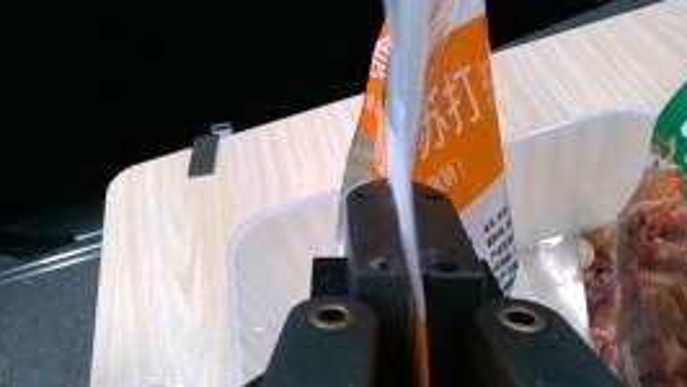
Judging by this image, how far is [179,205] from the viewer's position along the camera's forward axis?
441 mm

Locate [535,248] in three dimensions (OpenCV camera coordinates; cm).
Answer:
(12.0, 3.5, 35.3)

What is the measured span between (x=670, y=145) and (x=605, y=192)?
0.071 m

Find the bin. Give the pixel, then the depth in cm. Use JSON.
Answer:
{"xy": [566, 166], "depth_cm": 31.5}

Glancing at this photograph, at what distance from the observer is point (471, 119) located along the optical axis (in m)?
0.137

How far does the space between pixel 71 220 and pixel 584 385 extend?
1.396 m

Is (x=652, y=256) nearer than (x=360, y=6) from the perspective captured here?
Yes

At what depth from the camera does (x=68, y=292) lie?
1.254m

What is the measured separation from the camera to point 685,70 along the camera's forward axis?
426mm

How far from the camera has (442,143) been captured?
129 mm

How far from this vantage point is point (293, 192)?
427 mm

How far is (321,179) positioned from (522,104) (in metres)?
0.167

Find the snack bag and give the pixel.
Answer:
[430, 94]

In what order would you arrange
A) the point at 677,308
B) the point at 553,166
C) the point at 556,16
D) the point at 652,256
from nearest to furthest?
the point at 677,308 → the point at 652,256 → the point at 553,166 → the point at 556,16

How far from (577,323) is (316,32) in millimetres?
773

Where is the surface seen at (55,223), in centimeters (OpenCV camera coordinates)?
(-66.5, 6.8, 128.3)

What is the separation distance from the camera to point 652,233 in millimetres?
264

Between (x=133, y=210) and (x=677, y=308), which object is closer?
(x=677, y=308)

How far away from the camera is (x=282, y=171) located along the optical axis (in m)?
0.442
